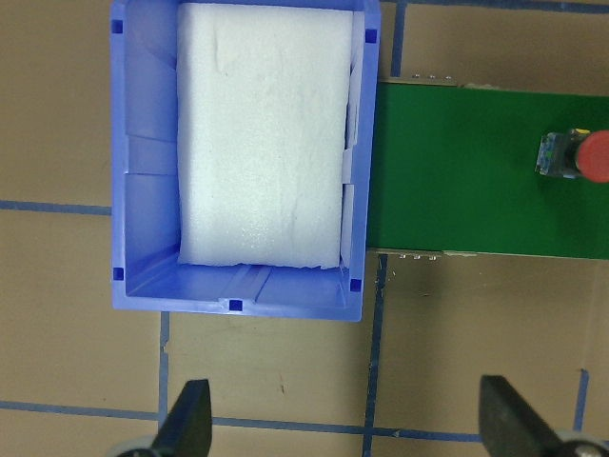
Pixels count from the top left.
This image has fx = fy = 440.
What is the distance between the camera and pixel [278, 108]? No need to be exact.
That's 44 cm.
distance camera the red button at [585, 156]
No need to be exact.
I'd say 32 cm.
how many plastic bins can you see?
There is one plastic bin.
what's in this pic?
A top-down view of a blue plastic bin with a white pad inside, next to a green board with a round red-topped object on it, all on a brown surface, with dark gripper fingers at the bottom edge.
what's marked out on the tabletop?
a grid of blue lines
